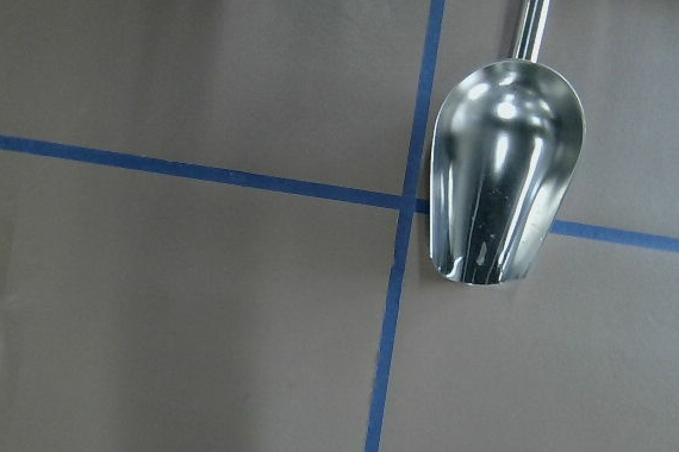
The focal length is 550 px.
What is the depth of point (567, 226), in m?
0.400
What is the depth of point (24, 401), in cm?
38.0
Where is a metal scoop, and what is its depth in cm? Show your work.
Location: (510, 126)
Edges: (459, 281), (543, 32)
Apparent size = √((543 - 459)² + (281 - 32)²) = 263 px
Real size ≈ 18.8 cm
Distance from the camera = focal length · real size / apparent size = 550 · 18.8 / 263 = 39.3 cm
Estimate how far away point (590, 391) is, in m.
0.401
